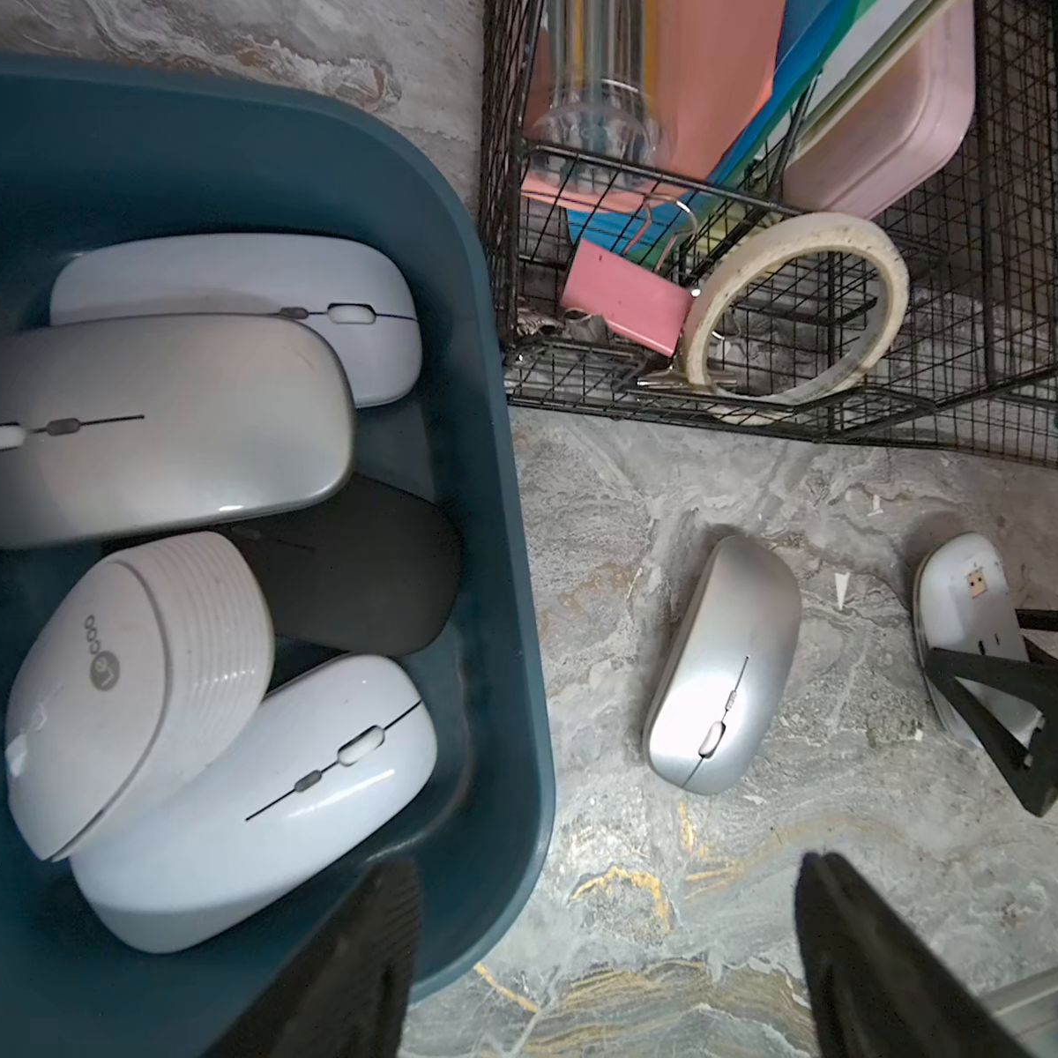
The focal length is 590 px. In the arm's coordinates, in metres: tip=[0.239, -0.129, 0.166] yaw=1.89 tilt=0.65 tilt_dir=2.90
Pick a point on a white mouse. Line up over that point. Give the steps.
White mouse: at (319, 280)
Spot straight below the gripper: (463, 704)
Offset right in the picture ≈ -0.055 m
Offset up in the picture ≈ 0.140 m
Picture right, in the arm's axes = (cos(yaw), sin(yaw)) = (cos(1.89), sin(1.89)) = (-0.314, 0.949)
Picture up, in the arm's axes = (-sin(yaw), cos(yaw)) = (-0.949, -0.314)
Move = offset right × picture right + offset up × picture up = -0.055 × (-0.314, 0.949) + 0.140 × (-0.949, -0.314) = (-0.116, -0.096) m
Target = tip + move = (0.239, -0.129) + (-0.116, -0.096) = (0.123, -0.225) m
Length of the move = √((-0.116)² + (-0.096)²) = 0.151 m
Lined up to begin with (within 0.02 m)? 0.151 ≥ 0.02, so no
